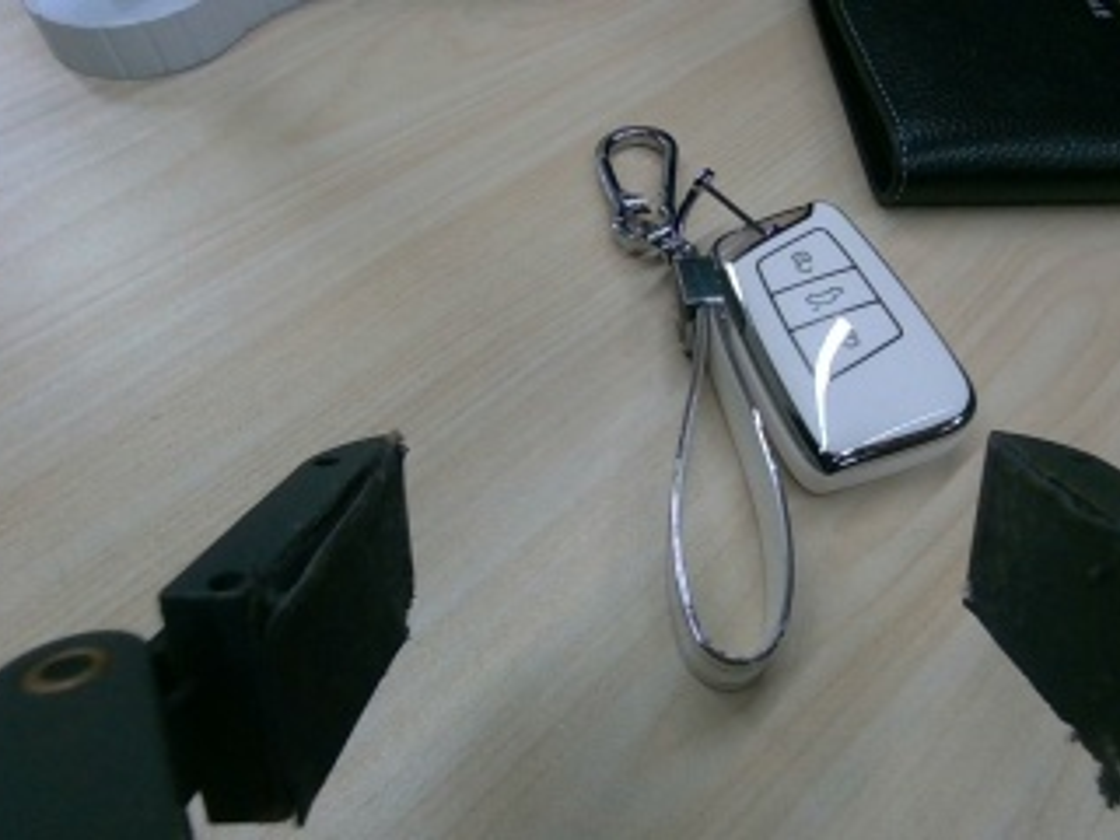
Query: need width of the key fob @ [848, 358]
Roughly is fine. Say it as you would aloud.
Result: Four centimetres.
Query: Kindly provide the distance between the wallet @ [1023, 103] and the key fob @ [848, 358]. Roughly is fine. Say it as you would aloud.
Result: Ten centimetres.
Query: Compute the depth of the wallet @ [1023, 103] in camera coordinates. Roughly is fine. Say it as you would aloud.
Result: Nineteen centimetres.
